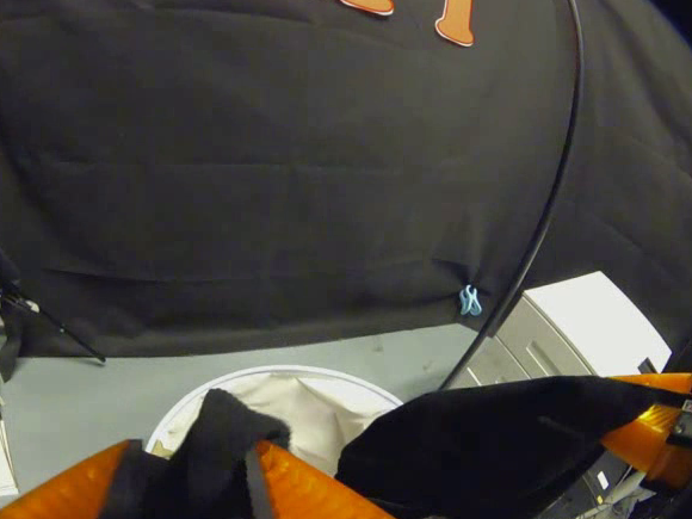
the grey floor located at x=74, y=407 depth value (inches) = 26.4
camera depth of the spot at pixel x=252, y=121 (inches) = 26.9
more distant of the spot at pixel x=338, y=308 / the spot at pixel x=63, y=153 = spot at pixel x=338, y=308
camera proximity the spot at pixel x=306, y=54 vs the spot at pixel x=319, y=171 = spot at pixel x=306, y=54
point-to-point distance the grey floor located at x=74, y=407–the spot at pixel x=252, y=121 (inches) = 33.4
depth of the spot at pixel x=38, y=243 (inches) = 24.5
